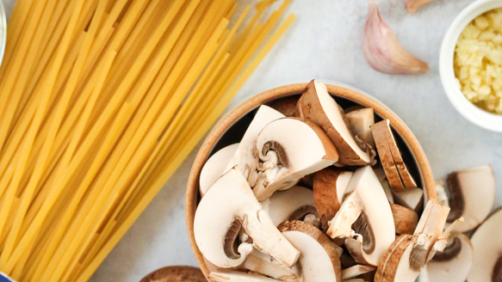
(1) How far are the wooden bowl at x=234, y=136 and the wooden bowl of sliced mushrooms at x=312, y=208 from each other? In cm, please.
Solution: 4.3 cm.
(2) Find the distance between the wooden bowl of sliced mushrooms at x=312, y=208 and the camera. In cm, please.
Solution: 44.8 cm.
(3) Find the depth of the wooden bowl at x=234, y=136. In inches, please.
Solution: 18.0 in.
